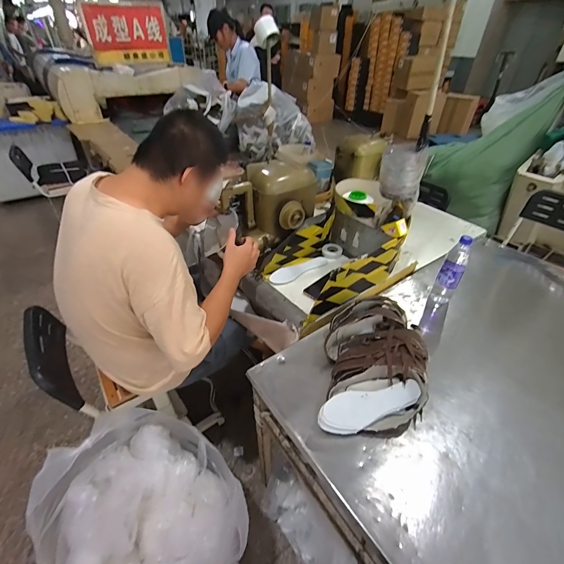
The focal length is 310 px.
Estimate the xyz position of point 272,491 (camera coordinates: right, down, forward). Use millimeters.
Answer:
(-37, 836, 1226)

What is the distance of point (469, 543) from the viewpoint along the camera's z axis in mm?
550

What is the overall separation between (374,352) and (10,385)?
6.272 feet

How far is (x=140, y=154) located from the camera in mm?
753

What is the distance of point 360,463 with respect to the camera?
63.6 centimetres

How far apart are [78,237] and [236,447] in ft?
3.852

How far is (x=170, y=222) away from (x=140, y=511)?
89.8 cm

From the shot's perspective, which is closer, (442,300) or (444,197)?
(442,300)

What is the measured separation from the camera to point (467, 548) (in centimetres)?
54.5

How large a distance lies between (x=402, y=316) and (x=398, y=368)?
163 millimetres

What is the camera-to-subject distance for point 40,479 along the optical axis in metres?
0.788

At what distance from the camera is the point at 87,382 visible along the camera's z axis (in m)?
1.628

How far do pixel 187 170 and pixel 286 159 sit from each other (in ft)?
3.382

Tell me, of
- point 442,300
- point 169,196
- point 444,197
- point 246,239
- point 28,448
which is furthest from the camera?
point 444,197

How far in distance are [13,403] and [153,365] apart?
128.7 cm

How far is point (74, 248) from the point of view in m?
0.710

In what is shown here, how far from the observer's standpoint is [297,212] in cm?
96.8

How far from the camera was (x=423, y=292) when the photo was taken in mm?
1077

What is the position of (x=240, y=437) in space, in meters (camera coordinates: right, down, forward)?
(-0.201, 0.747, 1.475)

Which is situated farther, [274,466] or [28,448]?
[28,448]

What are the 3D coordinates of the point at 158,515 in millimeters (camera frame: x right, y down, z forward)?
(-373, 707, 931)

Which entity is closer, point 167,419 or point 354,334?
point 354,334

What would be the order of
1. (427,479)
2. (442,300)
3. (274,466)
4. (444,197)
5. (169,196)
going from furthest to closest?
(444,197) > (274,466) > (442,300) > (169,196) > (427,479)
